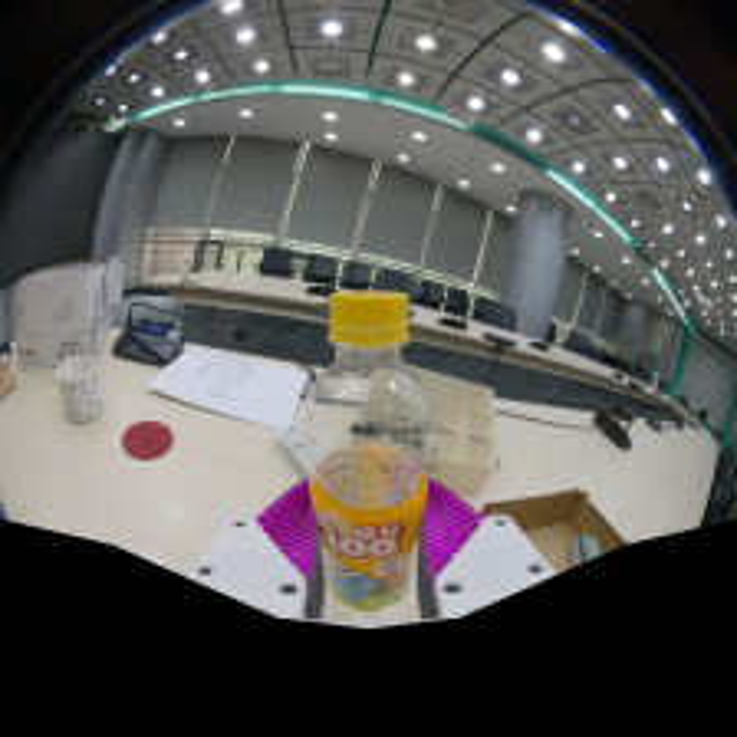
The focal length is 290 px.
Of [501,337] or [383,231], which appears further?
[383,231]

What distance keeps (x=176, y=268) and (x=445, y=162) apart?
498.5 centimetres

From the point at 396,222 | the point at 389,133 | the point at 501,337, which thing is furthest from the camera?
the point at 396,222

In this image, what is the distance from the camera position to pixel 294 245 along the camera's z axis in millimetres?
4643

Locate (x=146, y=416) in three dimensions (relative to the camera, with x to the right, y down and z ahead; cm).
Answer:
(-36.5, 8.0, 35.9)

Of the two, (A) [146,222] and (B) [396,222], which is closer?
(A) [146,222]

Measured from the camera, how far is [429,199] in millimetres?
4962

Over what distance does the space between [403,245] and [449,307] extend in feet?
5.110

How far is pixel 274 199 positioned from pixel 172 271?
2259 millimetres

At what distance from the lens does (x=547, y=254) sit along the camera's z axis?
3518mm

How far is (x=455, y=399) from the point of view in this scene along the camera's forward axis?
20.12 inches

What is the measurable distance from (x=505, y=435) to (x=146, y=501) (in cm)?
68.4

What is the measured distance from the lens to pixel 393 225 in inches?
196.96

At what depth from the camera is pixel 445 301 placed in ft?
18.180

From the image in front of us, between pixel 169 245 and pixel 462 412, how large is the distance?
18.240ft

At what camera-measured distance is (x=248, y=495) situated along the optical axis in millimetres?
303

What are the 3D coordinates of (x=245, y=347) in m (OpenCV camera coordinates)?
(-0.872, -0.145, 1.898)

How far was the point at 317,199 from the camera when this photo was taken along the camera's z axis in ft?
14.499

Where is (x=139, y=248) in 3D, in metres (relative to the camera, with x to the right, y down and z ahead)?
(-3.971, -2.067, 3.396)

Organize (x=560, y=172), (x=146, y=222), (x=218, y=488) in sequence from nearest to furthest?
(x=218, y=488) → (x=560, y=172) → (x=146, y=222)

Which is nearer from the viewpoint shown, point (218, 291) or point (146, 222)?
point (218, 291)

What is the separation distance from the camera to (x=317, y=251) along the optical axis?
481.9 centimetres

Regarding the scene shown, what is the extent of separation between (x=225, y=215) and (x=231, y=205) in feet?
0.683
